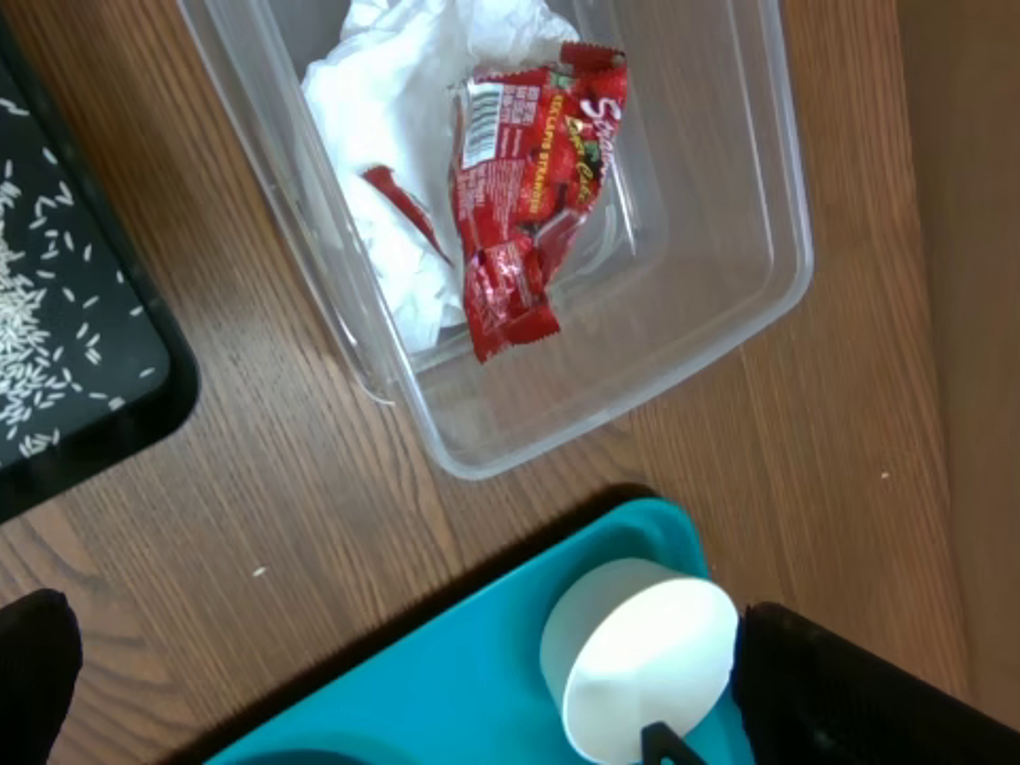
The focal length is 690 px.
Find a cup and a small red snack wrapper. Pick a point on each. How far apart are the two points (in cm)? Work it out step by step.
Cup: pixel (640, 634), depth: about 38.3 cm
Small red snack wrapper: pixel (540, 115), depth: about 26.7 cm
Offset in the image plane: about 25.6 cm
Depth offset = 38.3 - 26.7 = 11.6 cm
Straight-line distance = sqrt(offset in the image plane^2 + depth offset^2) = sqrt(25.6^2 + 11.6^2) = 28.1 cm
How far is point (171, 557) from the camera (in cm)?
32.3
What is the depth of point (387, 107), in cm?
28.0
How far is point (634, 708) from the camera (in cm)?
39.3
